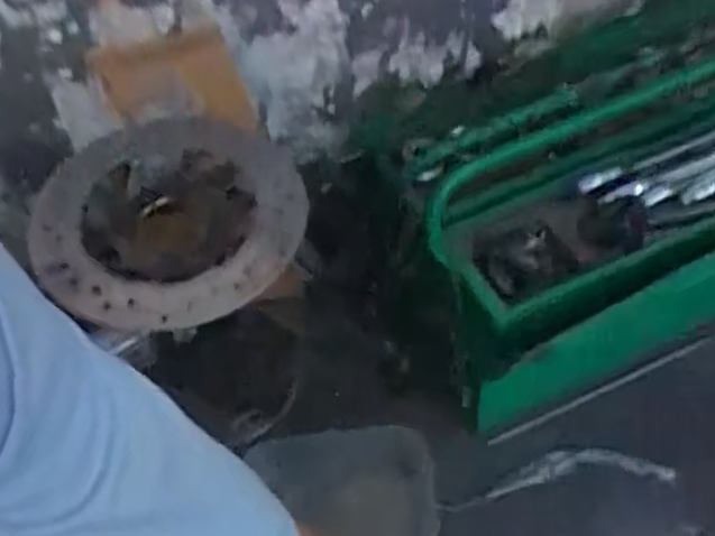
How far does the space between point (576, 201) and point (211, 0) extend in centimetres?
40.1

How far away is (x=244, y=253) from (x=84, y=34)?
305 millimetres

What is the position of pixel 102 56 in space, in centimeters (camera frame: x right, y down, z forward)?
(-24.7, -20.5, 72.5)

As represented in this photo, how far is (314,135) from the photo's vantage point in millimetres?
898

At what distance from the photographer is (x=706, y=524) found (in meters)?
0.669

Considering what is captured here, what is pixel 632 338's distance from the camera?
2.346 feet

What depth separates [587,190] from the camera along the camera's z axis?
638 millimetres

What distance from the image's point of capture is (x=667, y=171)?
0.654 m

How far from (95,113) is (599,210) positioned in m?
0.514

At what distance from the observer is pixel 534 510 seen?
692 mm

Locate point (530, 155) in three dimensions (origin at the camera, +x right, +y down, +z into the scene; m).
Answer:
(0.143, -0.094, 0.621)

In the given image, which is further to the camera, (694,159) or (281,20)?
(281,20)

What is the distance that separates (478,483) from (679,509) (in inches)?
7.13

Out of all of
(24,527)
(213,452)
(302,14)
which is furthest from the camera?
(302,14)

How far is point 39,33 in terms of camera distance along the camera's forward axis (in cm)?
69.4

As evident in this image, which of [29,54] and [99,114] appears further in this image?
[99,114]

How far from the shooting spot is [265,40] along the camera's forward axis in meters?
0.766

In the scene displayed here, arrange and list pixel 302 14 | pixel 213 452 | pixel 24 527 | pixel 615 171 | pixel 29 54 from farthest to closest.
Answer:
pixel 302 14
pixel 29 54
pixel 615 171
pixel 213 452
pixel 24 527

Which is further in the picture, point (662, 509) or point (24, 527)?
point (662, 509)

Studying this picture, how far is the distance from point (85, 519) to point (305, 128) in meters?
0.686

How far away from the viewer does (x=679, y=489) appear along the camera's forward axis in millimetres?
687

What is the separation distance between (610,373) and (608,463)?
0.298 ft

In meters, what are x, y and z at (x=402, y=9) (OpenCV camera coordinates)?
(0.048, -0.274, 0.792)
